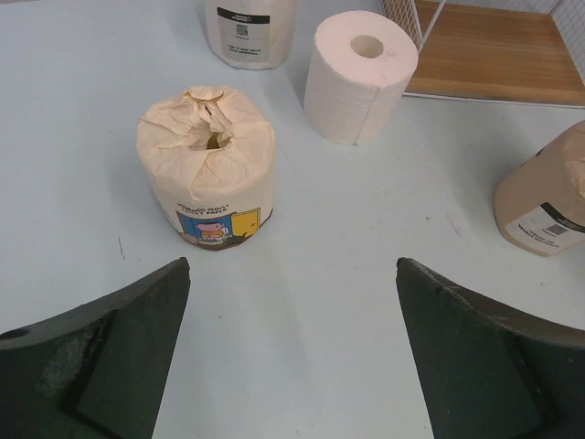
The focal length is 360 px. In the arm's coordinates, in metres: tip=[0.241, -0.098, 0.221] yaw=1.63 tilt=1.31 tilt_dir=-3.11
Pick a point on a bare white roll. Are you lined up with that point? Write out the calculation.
Bare white roll: at (364, 61)
Spot straight below the gripper: (269, 331)
Error right in the image: about 0.086 m
Error up in the image: about 0.253 m
Image right, in the arm's axes = (cos(yaw), sin(yaw)) = (cos(1.63), sin(1.63)) = (-0.059, 0.998)
Image up, in the arm's axes = (-sin(yaw), cos(yaw)) = (-0.998, -0.059)
Move = error right * image right + error up * image up = 0.086 * (-0.059, 0.998) + 0.253 * (-0.998, -0.059) = (-0.258, 0.071) m
New position = tip + move = (0.241, -0.098) + (-0.258, 0.071) = (-0.017, -0.027) m
Distance to move = sqrt((-0.258)^2 + 0.071^2) = 0.268 m
Lined up (within 0.02 m)? 0.268 >= 0.02, so no
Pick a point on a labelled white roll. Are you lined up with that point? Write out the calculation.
Labelled white roll: at (250, 32)
Spot straight below the gripper: (269, 331)
Error right in the image: about -0.033 m
Error up in the image: about 0.331 m
Image right, in the arm's axes = (cos(yaw), sin(yaw)) = (cos(1.63), sin(1.63)) = (-0.059, 0.998)
Image up, in the arm's axes = (-sin(yaw), cos(yaw)) = (-0.998, -0.059)
Move = error right * image right + error up * image up = -0.033 * (-0.059, 0.998) + 0.331 * (-0.998, -0.059) = (-0.328, -0.052) m
New position = tip + move = (0.241, -0.098) + (-0.328, -0.052) = (-0.087, -0.150) m
Distance to move = sqrt((-0.328)^2 + (-0.052)^2) = 0.332 m
Lined up (within 0.02 m)? 0.332 >= 0.02, so no
